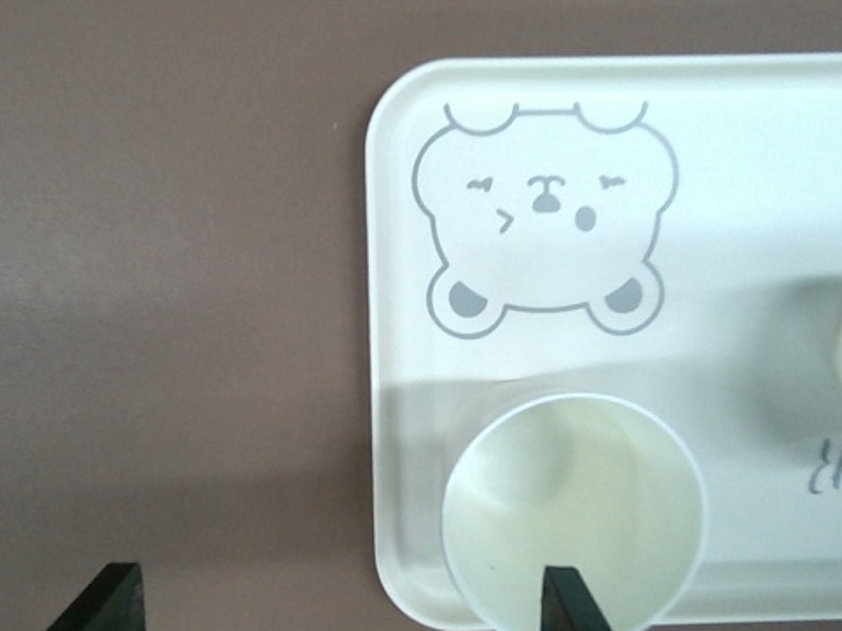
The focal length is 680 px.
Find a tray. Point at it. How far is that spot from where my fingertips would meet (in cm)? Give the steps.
Where the fingertips would meet: at (342, 602), depth ~ 16.4 cm
Tray: at (738, 194), depth ~ 26.4 cm
Ahead = object depth - fingertip depth = 26.4 - 16.4 = 10.0 cm
Right of the fingertips ~ 14.9 cm
Down from the fingertips ~ -12.2 cm
Straight-line distance = sqrt(ahead**2 + right**2 + down**2) = sqrt(10.0**2 + 14.9**2 + (-12.2)**2) = 21.7 cm
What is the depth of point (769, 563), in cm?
28.0
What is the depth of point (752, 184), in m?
0.26
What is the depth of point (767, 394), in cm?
27.3
